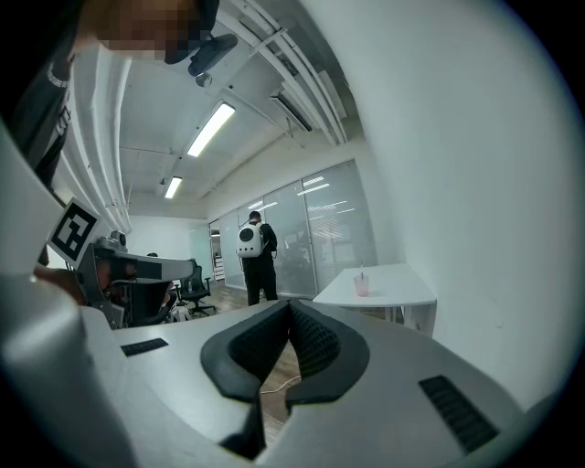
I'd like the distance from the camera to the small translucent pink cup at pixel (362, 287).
Depth: 0.64 m.
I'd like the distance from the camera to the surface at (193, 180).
Depth: 3.66 m.
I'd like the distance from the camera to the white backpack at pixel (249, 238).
Depth: 1.70 m.
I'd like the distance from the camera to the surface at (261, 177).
Depth: 3.28 m.
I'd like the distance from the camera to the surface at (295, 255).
Depth: 2.74 m.
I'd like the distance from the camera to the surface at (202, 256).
Depth: 4.67 m.
